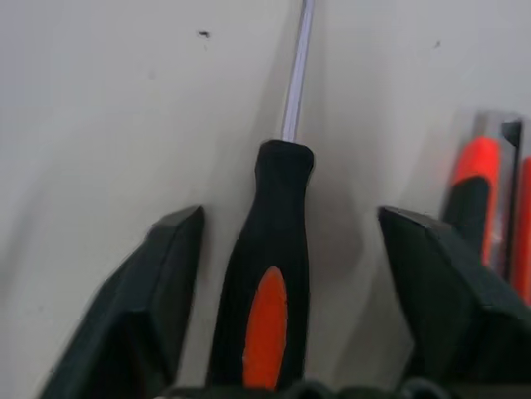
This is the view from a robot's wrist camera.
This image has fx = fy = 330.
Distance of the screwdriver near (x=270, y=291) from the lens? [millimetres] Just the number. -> 81
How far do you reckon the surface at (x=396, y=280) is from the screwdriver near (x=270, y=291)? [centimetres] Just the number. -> 3
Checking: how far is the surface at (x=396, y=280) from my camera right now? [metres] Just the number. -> 0.09
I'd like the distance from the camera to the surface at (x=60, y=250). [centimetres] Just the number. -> 10
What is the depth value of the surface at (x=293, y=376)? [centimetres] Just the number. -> 8
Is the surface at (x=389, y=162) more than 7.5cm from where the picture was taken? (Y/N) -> Y
